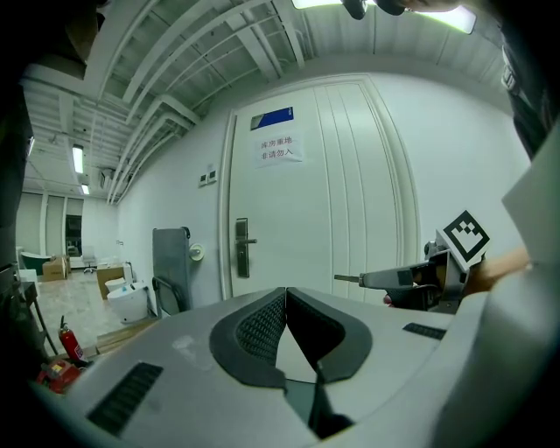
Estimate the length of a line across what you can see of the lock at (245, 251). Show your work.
Real size ~ 33.5 cm
Edges: (245, 218), (245, 277)
Size in pixels = 277 - 218 = 59 px
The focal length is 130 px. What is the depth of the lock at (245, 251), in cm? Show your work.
Distance = focal length * real size / size in pixels = 130 * 33.5 / 59 = 73.8 cm
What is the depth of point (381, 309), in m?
0.060
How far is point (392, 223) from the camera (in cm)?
48.5
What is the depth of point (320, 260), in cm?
58.5
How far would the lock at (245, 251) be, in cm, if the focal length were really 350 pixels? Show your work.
Distance = focal length * real size / size in pixels = 350 * 33.5 / 59 = 198.7 cm
